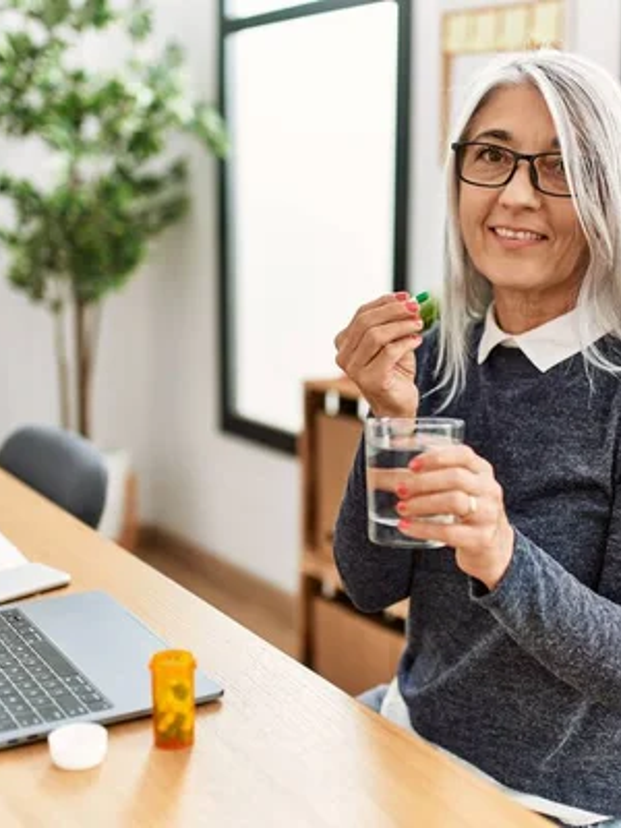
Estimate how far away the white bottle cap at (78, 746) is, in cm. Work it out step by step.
Endpoints: (48, 746), (108, 746)
Actual size ≈ 5.4 cm
Size in the image = 108 - 48 = 60 px
Focal length ≈ 1260 px
Distance = focal length · actual size / size in the image = 1260 · 5.4 / 60 = 113.4 cm
